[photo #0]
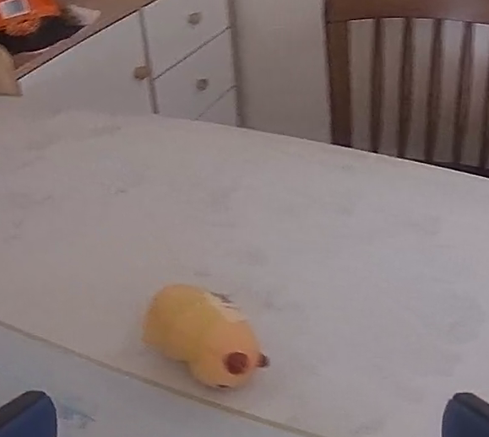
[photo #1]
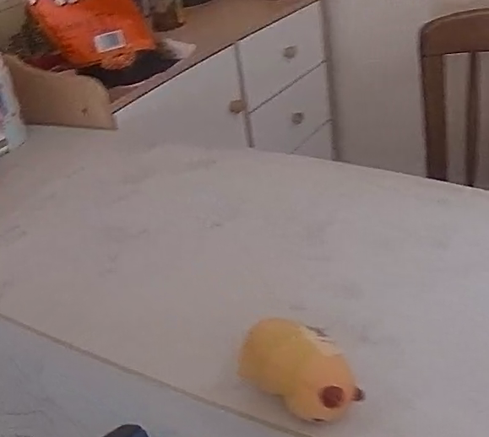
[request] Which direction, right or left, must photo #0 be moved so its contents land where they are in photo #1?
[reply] right
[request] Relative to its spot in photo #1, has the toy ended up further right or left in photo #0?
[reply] left
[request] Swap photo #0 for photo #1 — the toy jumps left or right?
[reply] right
